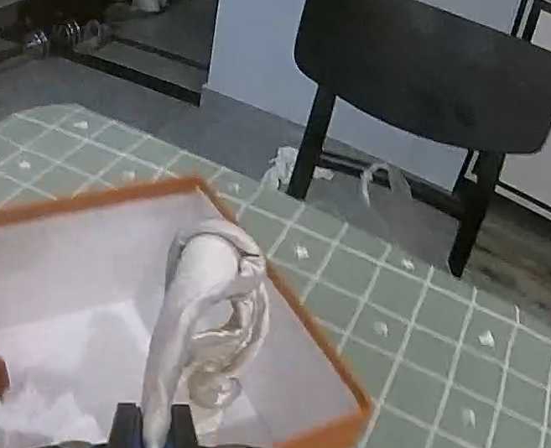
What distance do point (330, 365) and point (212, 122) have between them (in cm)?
190.4

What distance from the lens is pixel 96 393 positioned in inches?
16.34

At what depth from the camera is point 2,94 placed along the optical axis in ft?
6.972

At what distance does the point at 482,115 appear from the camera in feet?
2.984

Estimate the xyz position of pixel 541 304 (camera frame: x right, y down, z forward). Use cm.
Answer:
(82.0, 22.5, 178.8)

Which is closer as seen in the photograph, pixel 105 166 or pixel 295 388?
pixel 295 388

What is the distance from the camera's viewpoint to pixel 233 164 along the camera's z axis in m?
2.002

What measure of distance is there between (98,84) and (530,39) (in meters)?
1.550

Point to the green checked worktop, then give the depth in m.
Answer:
(501, 375), 0.515 m

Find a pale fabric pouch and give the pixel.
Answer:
(208, 315)

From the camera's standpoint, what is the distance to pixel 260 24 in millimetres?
2036

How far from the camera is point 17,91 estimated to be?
2.159 meters

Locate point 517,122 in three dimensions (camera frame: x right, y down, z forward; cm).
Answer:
(37.5, -15.7, 90.7)

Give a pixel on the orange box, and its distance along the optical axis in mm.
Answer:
[333,424], 306 mm

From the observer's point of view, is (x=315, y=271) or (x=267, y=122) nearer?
(x=315, y=271)

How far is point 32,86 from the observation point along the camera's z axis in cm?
219.4

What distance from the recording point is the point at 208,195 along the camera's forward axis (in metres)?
0.442

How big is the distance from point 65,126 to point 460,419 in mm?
509

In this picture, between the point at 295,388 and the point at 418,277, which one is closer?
the point at 295,388

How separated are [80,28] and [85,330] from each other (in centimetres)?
235.9
